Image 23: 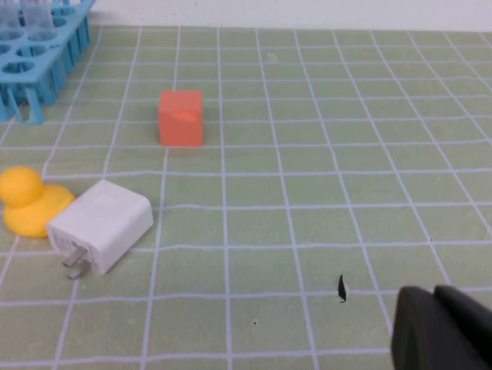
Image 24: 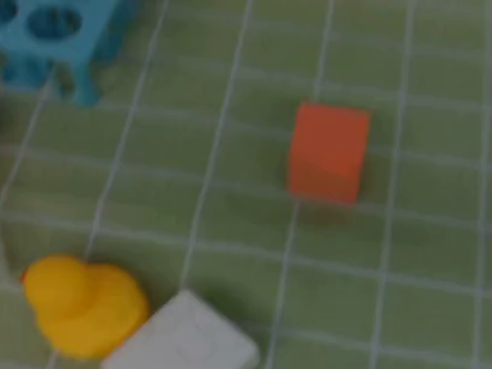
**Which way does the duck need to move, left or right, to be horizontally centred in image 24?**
right

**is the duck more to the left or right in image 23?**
left

